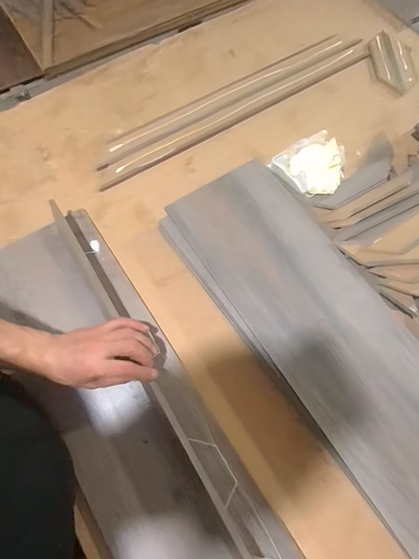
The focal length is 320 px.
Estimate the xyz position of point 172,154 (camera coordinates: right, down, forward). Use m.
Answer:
(-0.073, -0.242, 0.625)

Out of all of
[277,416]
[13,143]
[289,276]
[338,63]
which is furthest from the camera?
[338,63]

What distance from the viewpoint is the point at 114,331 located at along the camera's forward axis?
42.9cm

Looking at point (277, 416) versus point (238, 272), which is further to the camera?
point (238, 272)

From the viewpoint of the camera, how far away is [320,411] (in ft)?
1.475

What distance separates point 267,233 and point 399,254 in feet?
0.650

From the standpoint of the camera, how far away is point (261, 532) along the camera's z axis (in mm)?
413

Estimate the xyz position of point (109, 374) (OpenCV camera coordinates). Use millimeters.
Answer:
(-124, 118, 402)

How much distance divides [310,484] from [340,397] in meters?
0.121

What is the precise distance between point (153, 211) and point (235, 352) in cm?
29.1

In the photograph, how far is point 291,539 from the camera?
41.1 centimetres

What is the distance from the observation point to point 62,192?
59.7 cm

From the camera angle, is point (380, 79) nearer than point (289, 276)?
No

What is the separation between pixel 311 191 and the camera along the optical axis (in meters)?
0.577

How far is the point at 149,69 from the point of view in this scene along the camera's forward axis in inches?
27.26

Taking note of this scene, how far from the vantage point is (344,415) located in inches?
17.39

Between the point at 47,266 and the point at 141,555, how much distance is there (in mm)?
427

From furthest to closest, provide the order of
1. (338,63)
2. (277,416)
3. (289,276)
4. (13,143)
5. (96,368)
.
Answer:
(338,63), (13,143), (289,276), (277,416), (96,368)

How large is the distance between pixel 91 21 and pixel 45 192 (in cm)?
125.9

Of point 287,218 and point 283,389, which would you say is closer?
point 283,389

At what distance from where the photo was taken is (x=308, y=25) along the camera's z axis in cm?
71.0

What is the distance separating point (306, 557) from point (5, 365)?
43.9 centimetres

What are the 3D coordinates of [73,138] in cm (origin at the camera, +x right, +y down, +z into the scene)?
(-26.5, -27.4, 62.7)
